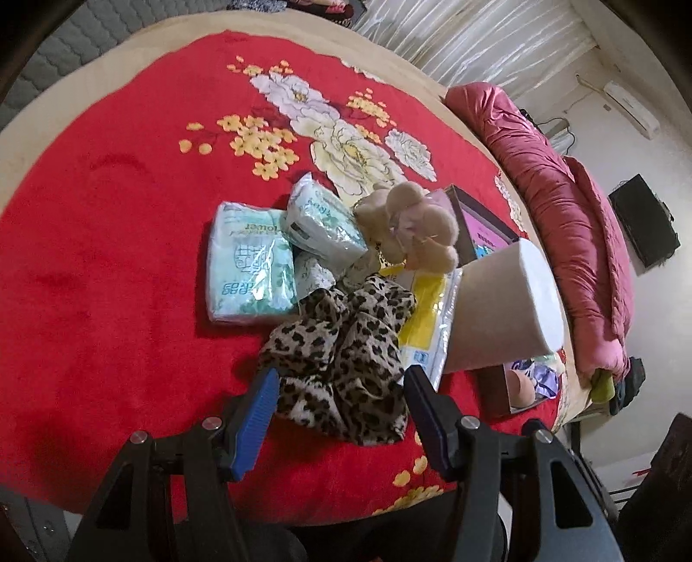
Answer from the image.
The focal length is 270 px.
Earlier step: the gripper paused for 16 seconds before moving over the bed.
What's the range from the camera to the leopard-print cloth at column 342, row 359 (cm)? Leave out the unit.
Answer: 13
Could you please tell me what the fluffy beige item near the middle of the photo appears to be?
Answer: It appears to be a small plush toy.
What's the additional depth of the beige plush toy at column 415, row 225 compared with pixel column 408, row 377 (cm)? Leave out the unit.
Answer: 6
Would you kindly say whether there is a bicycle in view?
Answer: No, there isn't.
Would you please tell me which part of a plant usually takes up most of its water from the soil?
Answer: The roots
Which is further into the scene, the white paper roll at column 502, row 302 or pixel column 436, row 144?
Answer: pixel column 436, row 144
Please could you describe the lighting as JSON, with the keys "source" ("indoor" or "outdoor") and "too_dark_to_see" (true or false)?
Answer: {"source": "indoor", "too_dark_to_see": false}
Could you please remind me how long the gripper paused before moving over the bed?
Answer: 16 seconds
